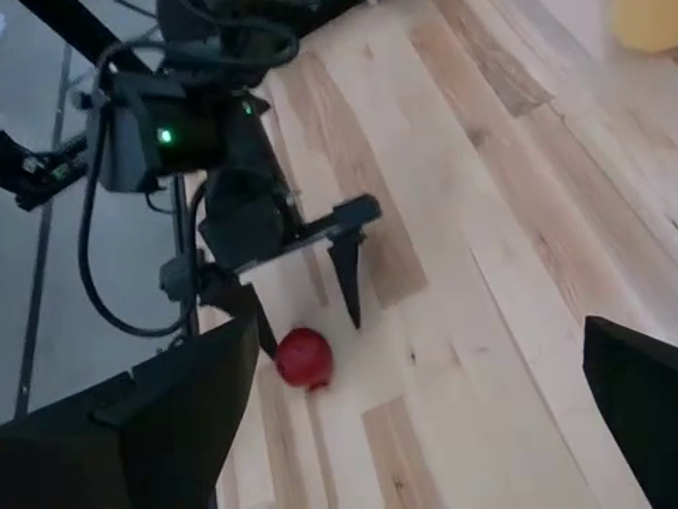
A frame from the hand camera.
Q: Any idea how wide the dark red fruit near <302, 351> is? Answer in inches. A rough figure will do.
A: 2
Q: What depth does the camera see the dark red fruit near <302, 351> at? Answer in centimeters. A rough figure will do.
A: 36
